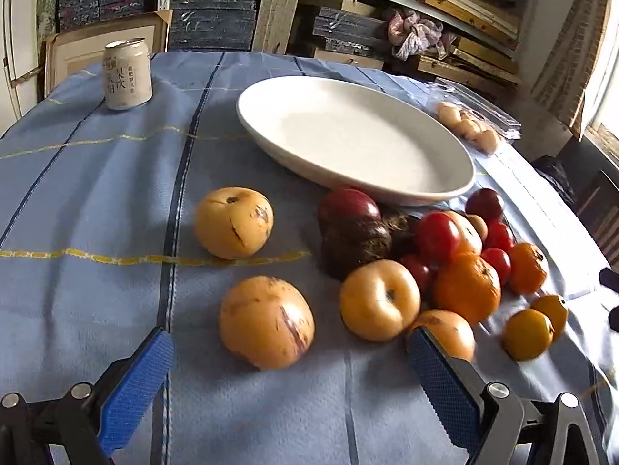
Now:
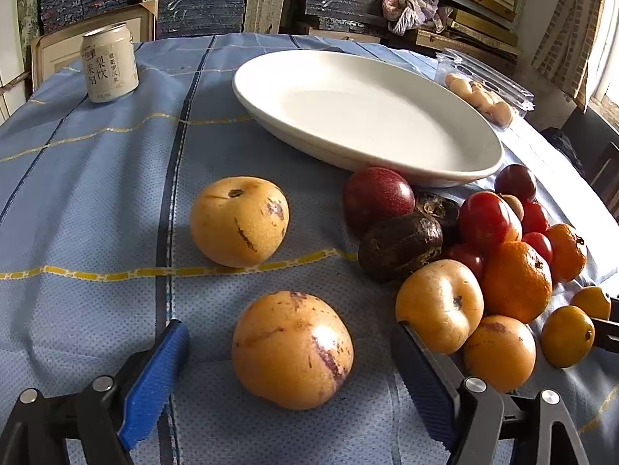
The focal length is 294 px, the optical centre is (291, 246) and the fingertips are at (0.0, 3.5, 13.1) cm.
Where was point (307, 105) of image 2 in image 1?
[301, 127]
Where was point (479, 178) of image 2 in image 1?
[446, 198]
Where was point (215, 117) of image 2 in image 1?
[219, 133]
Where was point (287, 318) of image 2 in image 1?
[261, 292]
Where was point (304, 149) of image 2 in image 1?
[291, 168]
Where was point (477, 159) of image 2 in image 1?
[447, 182]
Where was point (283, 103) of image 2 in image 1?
[279, 125]
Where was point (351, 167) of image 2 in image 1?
[331, 186]
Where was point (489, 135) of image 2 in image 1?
[464, 161]
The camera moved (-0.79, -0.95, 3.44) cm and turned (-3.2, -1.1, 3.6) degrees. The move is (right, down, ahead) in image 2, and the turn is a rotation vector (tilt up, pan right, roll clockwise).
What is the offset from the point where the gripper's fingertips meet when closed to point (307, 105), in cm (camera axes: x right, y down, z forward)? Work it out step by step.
In image 1: (301, 127)
Lens distortion: small
Without the rotation = (301, 127) rotated by (3.2, 1.1, -3.6) degrees = (299, 107)
Shift in x = 299 - 307 = -8 px, too small to triangulate
Estimated depth ~ 25.3 cm
Right of the camera ~ 1.5 cm
Down from the camera ~ -13.2 cm
Offset = (right, down, depth) - fingertips = (1.5, -13.2, 25.3) - (0.0, 3.5, 13.1) = (1.5, -16.7, 12.2) cm
Between the fingers? no
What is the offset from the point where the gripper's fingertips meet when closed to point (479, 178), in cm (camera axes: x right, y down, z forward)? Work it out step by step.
In image 1: (446, 198)
Lens distortion: too large to triangulate
Estimated depth ~ 16.6 cm
Right of the camera ~ 12.7 cm
Down from the camera ~ -4.6 cm
Offset = (right, down, depth) - fingertips = (12.7, -4.6, 16.6) - (0.0, 3.5, 13.1) = (12.7, -8.1, 3.5) cm
Between the fingers? no
